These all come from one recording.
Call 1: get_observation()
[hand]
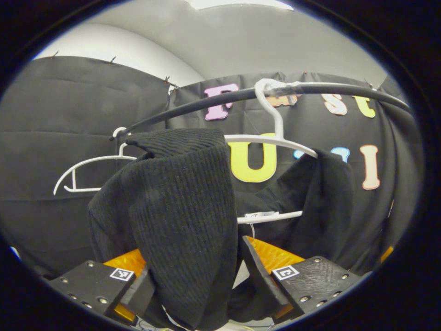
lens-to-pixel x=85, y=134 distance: 24.7 in
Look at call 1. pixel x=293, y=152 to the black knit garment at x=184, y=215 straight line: 36.0 in
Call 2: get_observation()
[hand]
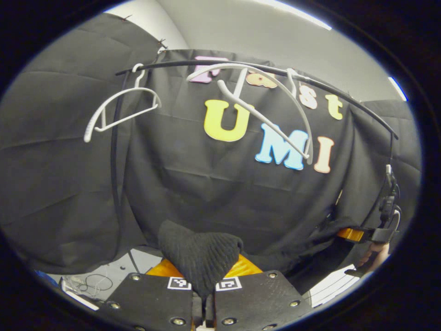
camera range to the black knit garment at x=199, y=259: 2.8 in
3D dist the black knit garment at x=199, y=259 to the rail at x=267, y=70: 12.0 in
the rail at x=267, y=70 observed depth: 7.9 in
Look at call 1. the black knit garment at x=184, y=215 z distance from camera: 3.3 in
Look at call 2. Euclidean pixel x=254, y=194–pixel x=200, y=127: 17.7 in
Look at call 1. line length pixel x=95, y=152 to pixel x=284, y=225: 41.6 in
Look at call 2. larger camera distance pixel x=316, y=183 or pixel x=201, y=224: pixel x=201, y=224
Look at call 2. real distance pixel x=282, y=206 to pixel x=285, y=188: 4.2 in
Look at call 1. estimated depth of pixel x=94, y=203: 3.9 in
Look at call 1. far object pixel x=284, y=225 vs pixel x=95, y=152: pixel x=95, y=152
